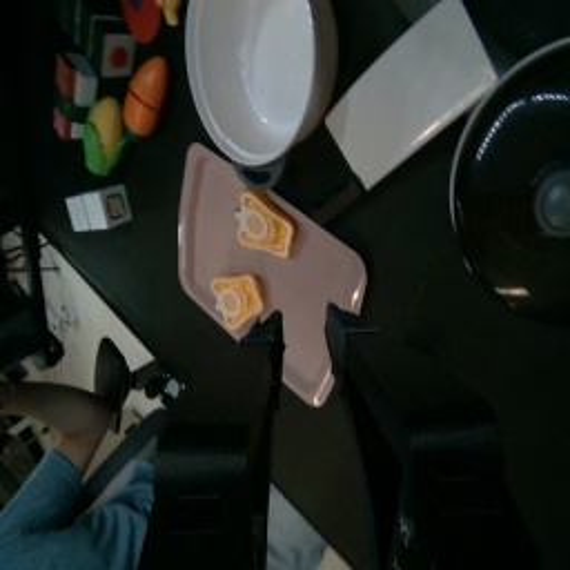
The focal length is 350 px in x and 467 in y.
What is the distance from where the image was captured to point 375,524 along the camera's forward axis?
0.102 m

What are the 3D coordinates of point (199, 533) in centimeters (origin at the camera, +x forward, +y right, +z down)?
(6.7, -1.7, 3.6)

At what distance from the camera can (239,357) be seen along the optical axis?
4.14 inches

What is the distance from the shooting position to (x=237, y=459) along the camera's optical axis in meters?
0.072

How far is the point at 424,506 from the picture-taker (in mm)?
69

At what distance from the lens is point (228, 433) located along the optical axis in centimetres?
7.3

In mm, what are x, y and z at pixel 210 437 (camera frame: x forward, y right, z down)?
(72, -16, 24)

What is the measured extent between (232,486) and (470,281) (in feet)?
0.844

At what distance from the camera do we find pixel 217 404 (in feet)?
0.271

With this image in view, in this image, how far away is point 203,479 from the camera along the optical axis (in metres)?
0.070

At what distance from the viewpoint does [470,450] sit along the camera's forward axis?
0.232 feet

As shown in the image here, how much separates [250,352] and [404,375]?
4.5 centimetres

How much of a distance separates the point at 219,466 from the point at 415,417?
0.042 metres

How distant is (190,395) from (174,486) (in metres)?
0.019

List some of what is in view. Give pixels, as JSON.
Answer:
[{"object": "black pot", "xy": [524, 203]}, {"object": "pink tray", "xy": [279, 279]}, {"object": "white bowl", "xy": [266, 70]}, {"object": "flat whitish blade", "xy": [410, 92]}]
